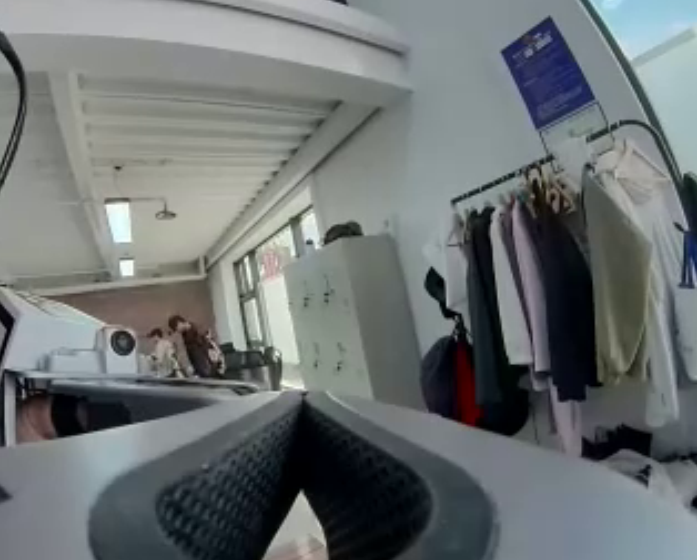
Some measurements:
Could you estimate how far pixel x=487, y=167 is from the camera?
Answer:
1.60 m
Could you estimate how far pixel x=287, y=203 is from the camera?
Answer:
3.44 m
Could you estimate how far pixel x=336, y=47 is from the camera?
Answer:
1.59 m
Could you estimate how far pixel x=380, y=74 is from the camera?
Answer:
1.75 m
